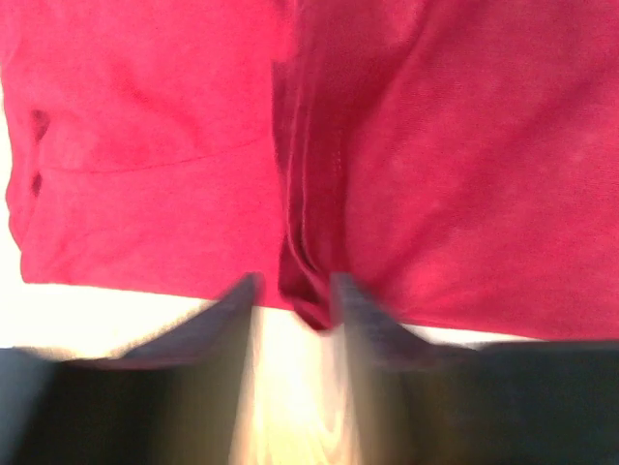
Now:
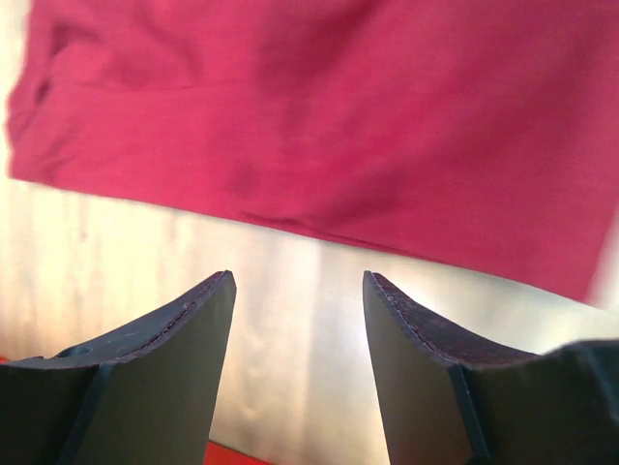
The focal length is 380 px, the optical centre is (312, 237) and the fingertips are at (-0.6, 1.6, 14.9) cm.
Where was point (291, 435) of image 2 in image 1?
out of view
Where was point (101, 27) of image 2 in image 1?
[76, 105]
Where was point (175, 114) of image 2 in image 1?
[183, 192]
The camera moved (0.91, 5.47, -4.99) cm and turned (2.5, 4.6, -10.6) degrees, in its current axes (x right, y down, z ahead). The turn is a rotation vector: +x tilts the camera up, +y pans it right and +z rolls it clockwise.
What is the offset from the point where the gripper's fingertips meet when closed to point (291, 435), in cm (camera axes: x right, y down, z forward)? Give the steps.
Match in image 1: out of view, so can't triangulate
Depth by eye: about 26.9 cm
Right of the camera = (x - centre x) * depth / focal length = (291 - 312) * 26.9 / 380 = -1.5 cm
Down from the camera = (y - centre y) * depth / focal length = (435 - 237) * 26.9 / 380 = 14.0 cm
Offset = (right, down, depth) - fingertips = (-1.5, 14.0, 26.9) - (-0.6, 1.6, 14.9) = (-0.9, 12.4, 12.0) cm
Between the fingers? no
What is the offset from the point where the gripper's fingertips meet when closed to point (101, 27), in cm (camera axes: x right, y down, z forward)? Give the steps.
Match in image 1: (76, 105)
Lens distortion: small
Corrected for the turn = (76, 105) rotated by (-2.5, -4.6, 10.6) degrees = (65, 72)
Parallax in y = 72 - 27 = 45 px
Pixels from centre = 72 - 237 = -165 px
Depth = (focal length * move down - pixels from centre * move ahead) / parallax = (380 * 5.47 - (-165) * (-4.99)) / 45 = (2078.6 - 823.35) / 45 = 1255.25 / 45 = 27.9 cm
Right of the camera: about -15.7 cm
Down from the camera: about -15.6 cm
Offset = (right, down, depth) - fingertips = (-15.7, -15.6, 27.9) - (-0.6, 1.6, 14.9) = (-15.1, -17.2, 13.0) cm
Between the fingers? no
